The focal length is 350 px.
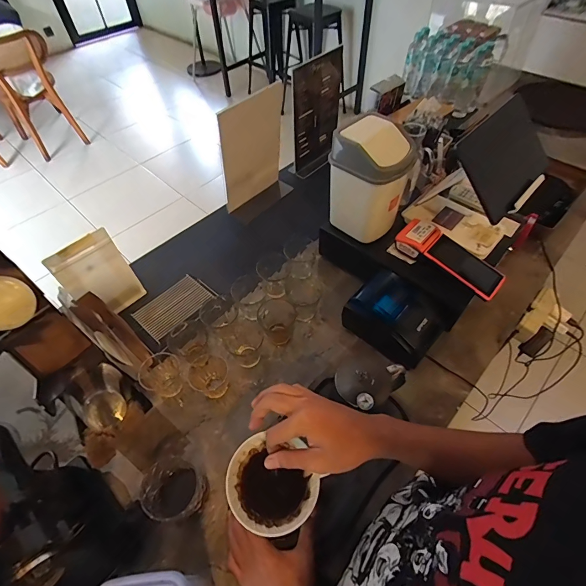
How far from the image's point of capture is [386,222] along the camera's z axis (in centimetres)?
73.7

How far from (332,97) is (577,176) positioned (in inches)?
29.86

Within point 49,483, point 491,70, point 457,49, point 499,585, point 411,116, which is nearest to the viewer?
point 499,585

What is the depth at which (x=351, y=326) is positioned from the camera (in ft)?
2.422

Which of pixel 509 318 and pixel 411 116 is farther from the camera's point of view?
pixel 411 116

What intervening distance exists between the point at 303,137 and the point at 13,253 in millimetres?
2307

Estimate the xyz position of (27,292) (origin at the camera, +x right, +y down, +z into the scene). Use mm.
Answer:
(-439, 0, 573)

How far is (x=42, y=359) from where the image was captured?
2.024ft

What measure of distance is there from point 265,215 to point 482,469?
92.5 centimetres

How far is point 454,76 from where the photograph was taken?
1210mm

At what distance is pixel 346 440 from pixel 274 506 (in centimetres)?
27.6

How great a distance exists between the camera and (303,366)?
2.229 ft

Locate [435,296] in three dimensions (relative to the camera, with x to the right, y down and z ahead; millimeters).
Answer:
(291, 8, 709)

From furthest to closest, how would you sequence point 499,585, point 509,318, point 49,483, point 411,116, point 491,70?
point 491,70, point 411,116, point 509,318, point 49,483, point 499,585

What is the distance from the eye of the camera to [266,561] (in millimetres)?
483

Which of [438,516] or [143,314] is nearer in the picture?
[438,516]

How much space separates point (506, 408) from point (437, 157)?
3.474ft

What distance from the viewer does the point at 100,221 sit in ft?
7.885

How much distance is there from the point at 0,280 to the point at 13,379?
1.044ft

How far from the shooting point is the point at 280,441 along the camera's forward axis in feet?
1.318

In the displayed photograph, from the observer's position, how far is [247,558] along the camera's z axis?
496 mm

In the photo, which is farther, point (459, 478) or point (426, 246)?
point (426, 246)

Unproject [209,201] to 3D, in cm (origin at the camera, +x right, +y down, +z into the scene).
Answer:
(-55.2, -60.6, 230.1)
